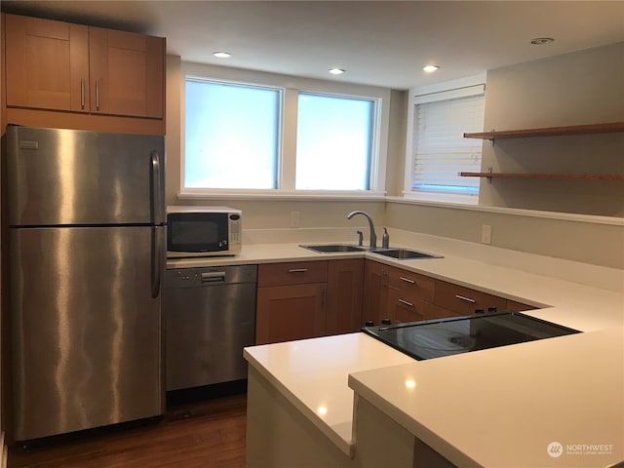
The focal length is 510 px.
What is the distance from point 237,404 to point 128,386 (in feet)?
2.34

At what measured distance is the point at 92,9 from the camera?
2.49 metres

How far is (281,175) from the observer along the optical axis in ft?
13.1

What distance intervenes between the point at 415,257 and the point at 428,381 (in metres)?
2.89

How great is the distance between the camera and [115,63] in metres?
2.67

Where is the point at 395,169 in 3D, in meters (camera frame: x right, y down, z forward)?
(0.73, -0.57, 4.49)

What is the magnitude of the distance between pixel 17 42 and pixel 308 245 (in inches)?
90.3

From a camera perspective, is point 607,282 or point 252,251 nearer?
point 607,282

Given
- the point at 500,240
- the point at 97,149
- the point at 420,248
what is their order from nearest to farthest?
the point at 97,149
the point at 500,240
the point at 420,248

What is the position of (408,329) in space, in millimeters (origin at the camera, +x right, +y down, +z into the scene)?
(327, 324, 1754)

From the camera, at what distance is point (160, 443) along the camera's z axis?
8.82ft

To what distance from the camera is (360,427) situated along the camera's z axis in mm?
1052

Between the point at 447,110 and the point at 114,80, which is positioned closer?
the point at 114,80

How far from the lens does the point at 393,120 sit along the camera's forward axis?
14.4 ft

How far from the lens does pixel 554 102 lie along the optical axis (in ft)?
10.1

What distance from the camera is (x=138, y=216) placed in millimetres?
2633

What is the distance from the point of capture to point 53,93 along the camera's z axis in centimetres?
256

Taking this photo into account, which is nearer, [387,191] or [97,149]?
[97,149]

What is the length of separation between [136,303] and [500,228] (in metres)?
2.28

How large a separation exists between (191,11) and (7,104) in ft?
3.27

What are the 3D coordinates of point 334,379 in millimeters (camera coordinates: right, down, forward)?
(60, 382, 1349)

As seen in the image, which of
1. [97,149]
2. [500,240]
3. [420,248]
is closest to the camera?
[97,149]

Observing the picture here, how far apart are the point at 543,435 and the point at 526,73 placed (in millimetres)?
2918
